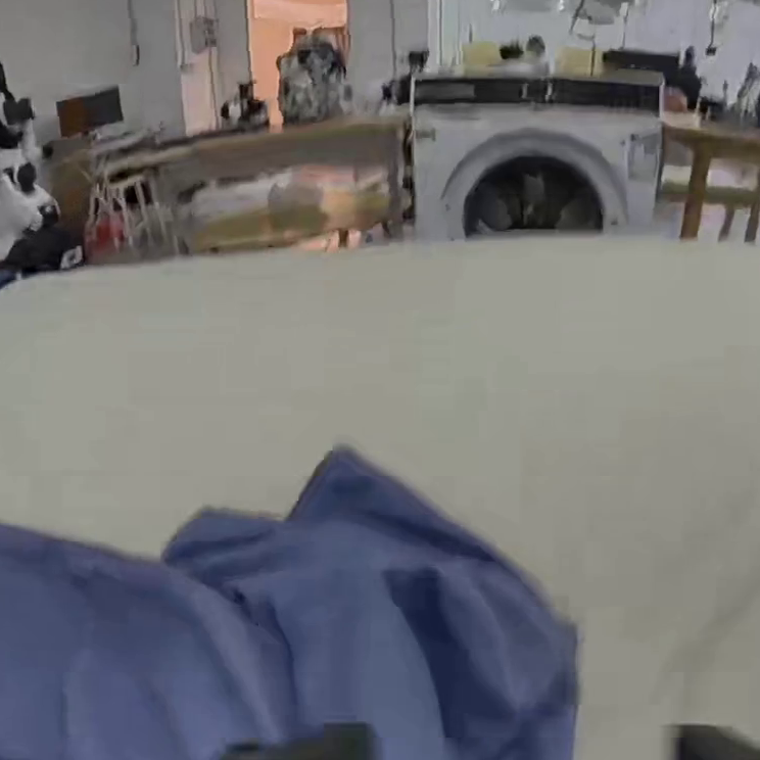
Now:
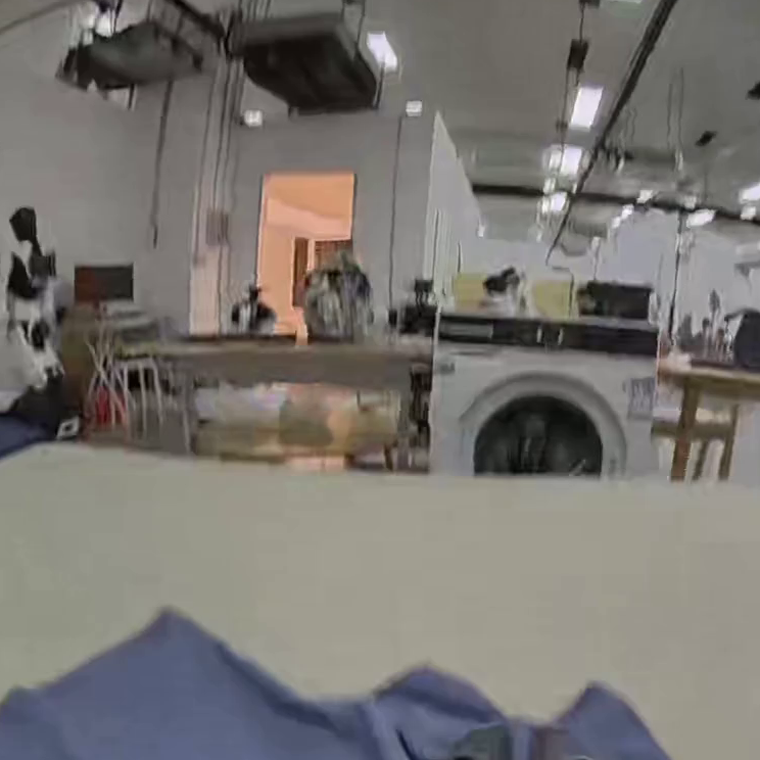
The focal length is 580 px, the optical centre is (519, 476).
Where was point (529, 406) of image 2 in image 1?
[525, 166]
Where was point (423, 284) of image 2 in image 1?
[417, 55]
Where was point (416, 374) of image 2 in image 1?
[403, 143]
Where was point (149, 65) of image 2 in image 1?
out of view
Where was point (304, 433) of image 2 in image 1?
[297, 217]
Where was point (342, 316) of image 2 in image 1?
[316, 94]
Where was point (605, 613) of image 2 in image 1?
[540, 380]
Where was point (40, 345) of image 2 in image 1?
[29, 188]
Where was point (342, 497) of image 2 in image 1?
[291, 277]
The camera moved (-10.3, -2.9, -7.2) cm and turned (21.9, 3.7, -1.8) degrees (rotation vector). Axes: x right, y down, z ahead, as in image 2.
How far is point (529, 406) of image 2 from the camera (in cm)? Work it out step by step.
In image 1: (525, 166)
Lens distortion: too large to triangulate
Depth by eye ≈ 156.5 cm
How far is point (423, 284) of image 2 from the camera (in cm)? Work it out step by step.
In image 1: (417, 55)
Lens distortion: too large to triangulate
Depth by eye ≈ 287.3 cm
